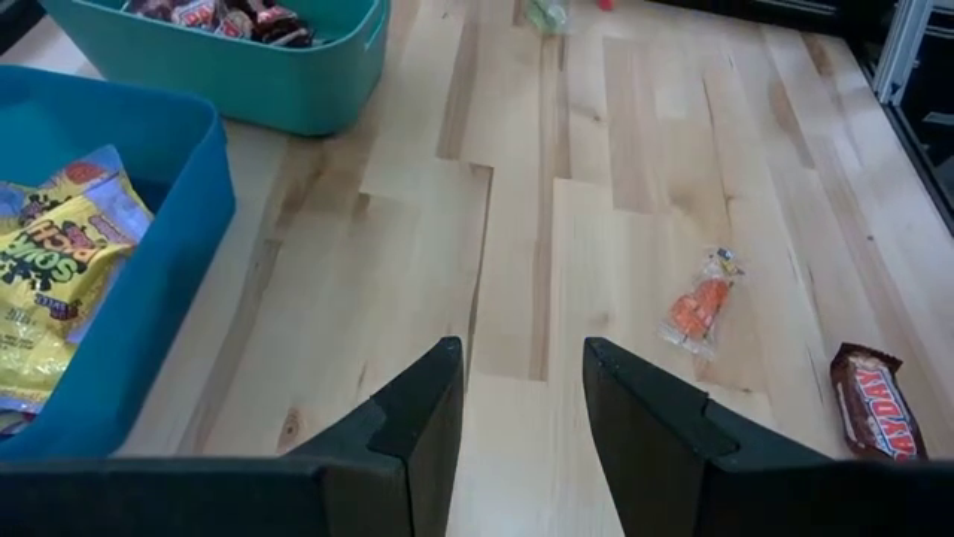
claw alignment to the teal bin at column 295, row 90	left by 12.3 cm / up by 6.0 cm
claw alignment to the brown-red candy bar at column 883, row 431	right by 20.0 cm / down by 10.8 cm
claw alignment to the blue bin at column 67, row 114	left by 24.0 cm / up by 4.8 cm
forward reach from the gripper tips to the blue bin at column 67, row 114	18.1 cm
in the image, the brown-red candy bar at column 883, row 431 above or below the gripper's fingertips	below
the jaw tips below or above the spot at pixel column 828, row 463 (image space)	above
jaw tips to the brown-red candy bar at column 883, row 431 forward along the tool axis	11.1 cm
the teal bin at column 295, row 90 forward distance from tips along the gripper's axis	21.4 cm
